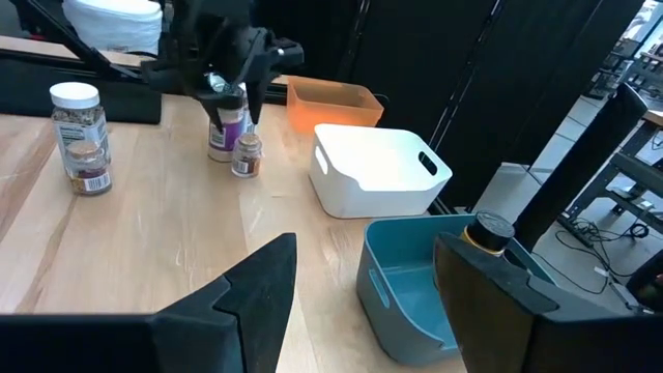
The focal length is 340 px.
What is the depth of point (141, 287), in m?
0.33
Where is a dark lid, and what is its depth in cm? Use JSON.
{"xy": [491, 231], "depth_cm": 35.5}
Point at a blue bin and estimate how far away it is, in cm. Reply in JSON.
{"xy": [408, 345], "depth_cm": 30.2}
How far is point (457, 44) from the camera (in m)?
1.40
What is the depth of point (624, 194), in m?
2.36
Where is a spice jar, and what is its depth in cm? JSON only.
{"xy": [247, 153], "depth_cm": 48.4}
